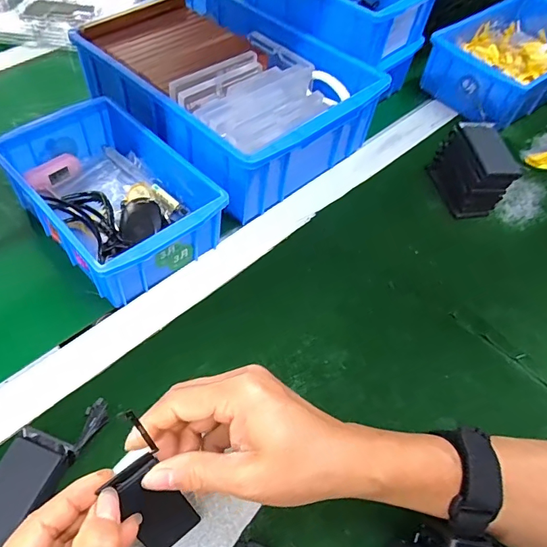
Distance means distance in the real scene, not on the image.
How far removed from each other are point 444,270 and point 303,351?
0.172m

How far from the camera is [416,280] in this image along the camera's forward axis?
1.420 feet

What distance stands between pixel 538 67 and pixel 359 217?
0.347m

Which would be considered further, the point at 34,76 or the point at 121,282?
the point at 34,76

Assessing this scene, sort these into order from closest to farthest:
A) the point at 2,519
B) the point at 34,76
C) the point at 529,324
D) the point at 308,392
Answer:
the point at 2,519 → the point at 308,392 → the point at 529,324 → the point at 34,76

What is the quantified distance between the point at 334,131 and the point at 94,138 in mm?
250

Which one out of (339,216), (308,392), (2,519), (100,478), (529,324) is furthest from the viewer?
(339,216)

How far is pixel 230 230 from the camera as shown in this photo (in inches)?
18.06

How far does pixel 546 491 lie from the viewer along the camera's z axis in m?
0.256

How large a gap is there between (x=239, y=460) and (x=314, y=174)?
1.168ft

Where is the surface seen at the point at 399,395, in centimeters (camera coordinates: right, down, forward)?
(9.9, 9.8, 35.2)

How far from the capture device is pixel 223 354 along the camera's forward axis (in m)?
0.359

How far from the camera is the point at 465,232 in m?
0.480

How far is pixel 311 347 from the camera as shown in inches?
14.66

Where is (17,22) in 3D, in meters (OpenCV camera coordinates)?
(-0.364, -0.351, 0.645)

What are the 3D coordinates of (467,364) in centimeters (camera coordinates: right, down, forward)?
(16.1, 7.8, 38.3)

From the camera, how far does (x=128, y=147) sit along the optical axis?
1.547ft

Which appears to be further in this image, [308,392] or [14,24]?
[14,24]

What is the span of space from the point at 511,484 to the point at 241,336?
0.214m

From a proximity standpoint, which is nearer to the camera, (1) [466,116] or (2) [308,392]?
(2) [308,392]

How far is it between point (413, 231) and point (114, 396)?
332 millimetres

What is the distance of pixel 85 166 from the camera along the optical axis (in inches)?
18.29

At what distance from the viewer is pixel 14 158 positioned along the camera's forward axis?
1.376ft
